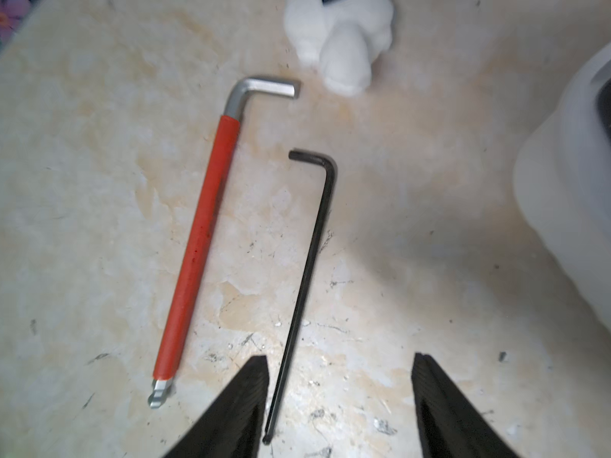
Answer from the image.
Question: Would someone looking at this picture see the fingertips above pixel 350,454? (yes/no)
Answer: Yes.

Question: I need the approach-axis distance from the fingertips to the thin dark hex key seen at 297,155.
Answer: Roughly 4.9 inches ahead of the tips.

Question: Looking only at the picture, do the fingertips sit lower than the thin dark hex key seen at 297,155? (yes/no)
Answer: Yes.

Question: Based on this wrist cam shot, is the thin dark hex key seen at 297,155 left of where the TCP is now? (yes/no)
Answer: Yes

